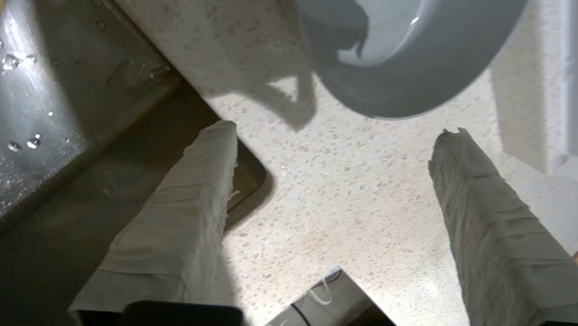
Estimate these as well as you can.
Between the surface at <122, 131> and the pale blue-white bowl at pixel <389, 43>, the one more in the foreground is the pale blue-white bowl at pixel <389, 43>.
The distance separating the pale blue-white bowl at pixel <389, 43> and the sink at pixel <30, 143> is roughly 328 millimetres.
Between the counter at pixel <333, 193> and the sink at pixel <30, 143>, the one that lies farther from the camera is the sink.
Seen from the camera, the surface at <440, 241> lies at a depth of 316 millimetres.
